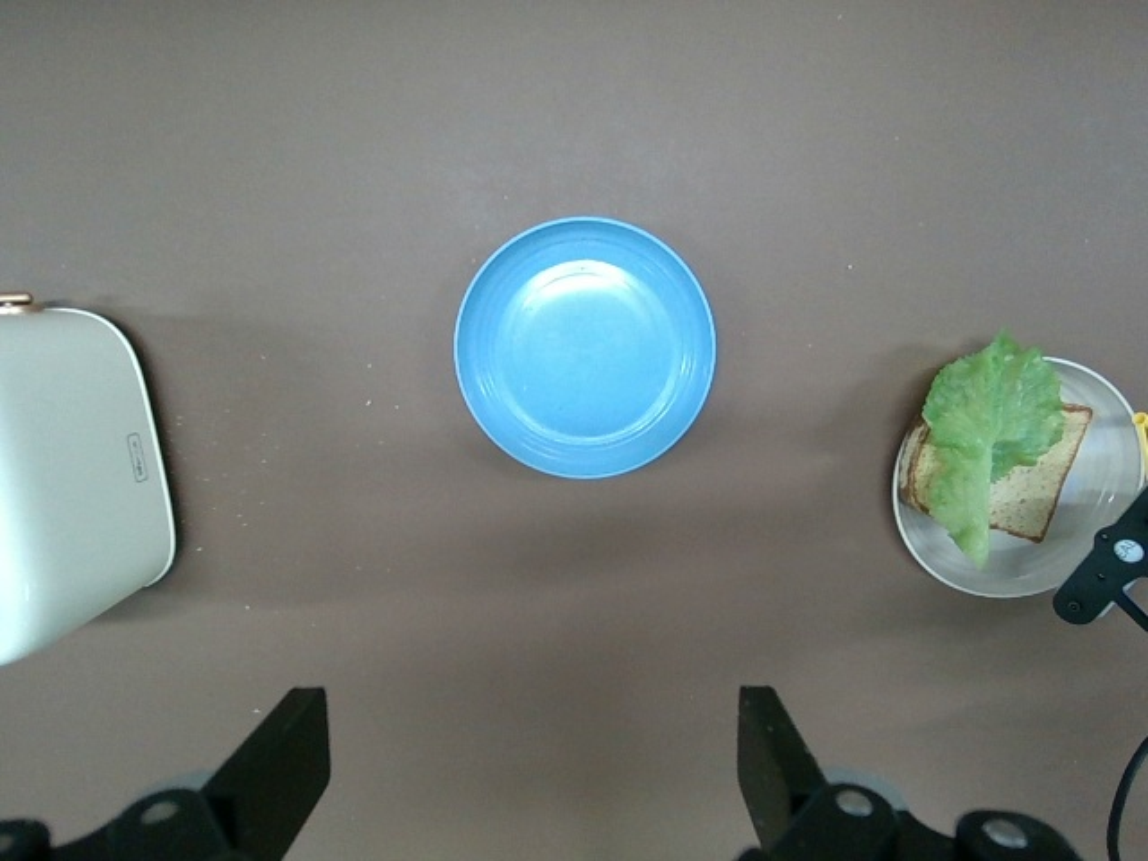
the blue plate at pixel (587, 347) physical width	199 millimetres.
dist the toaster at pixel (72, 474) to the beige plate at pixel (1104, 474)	765 millimetres.
